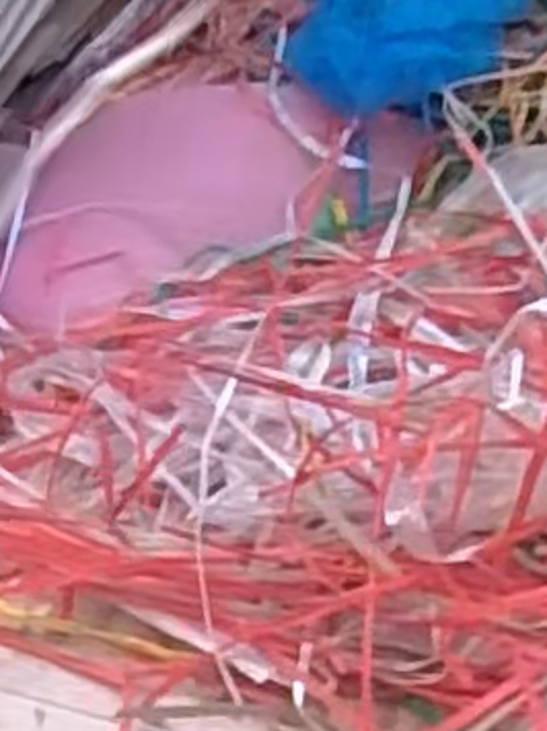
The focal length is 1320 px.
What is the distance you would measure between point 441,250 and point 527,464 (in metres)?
0.219

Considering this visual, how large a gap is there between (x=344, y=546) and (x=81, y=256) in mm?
325

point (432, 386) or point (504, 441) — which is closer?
point (504, 441)

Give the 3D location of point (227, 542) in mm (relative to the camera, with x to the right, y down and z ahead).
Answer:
(-29, 111, 826)

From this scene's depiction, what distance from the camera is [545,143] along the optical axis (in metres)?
0.982

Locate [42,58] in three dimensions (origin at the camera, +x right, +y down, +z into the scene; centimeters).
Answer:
(-21.2, -28.1, 120.0)

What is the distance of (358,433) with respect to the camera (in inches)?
32.07

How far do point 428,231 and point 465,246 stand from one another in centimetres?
3.7

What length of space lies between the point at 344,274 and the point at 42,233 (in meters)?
0.237

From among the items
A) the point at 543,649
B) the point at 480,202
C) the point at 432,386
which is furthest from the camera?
the point at 480,202

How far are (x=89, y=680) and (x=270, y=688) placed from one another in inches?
4.65

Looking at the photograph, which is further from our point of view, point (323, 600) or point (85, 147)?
point (85, 147)

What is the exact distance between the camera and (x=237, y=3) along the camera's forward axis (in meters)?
1.105

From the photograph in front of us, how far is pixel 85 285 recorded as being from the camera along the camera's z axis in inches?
38.54

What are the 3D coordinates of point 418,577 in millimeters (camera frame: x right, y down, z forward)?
(85, 126, 791)

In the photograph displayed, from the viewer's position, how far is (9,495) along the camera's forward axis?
872mm

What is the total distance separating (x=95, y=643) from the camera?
0.835 metres

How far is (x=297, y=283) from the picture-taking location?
3.101 feet

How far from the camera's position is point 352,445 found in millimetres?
816

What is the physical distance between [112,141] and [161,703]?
18.35 inches

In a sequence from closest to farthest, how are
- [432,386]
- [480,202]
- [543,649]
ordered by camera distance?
[543,649]
[432,386]
[480,202]

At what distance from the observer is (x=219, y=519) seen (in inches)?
32.85

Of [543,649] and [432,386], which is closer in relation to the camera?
[543,649]
